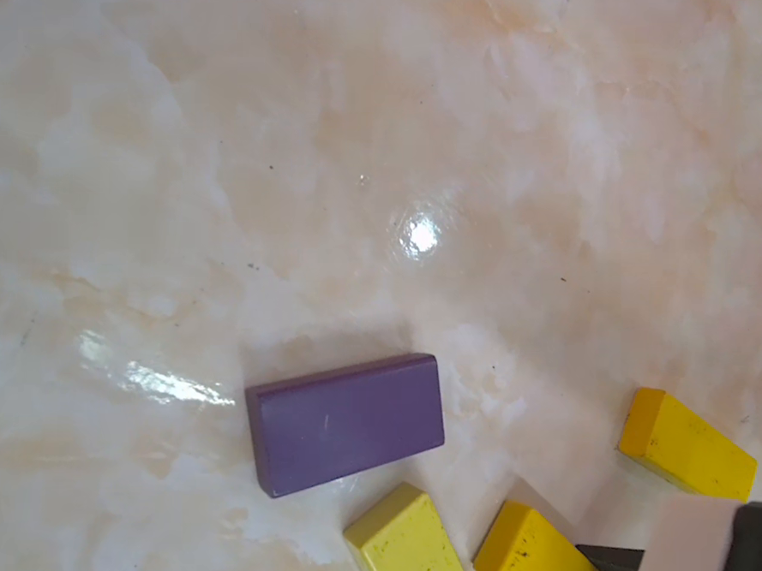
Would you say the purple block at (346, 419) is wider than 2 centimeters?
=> Yes
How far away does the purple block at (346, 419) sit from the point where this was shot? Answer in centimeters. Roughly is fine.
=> The distance between the lens and the purple block at (346, 419) is 17 centimeters.
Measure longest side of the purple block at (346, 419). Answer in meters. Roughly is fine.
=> The maximum extent of the purple block at (346, 419) is roughly 0.06 meters.
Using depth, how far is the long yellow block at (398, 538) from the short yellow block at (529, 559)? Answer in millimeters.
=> The real-world distance between the long yellow block at (398, 538) and the short yellow block at (529, 559) is approximately 62 millimeters.
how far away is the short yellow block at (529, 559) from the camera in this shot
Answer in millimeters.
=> The short yellow block at (529, 559) lies at roughly 221 millimeters from the camera.
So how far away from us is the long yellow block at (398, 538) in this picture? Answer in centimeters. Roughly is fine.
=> The distance from the camera to the long yellow block at (398, 538) is 19 centimeters.
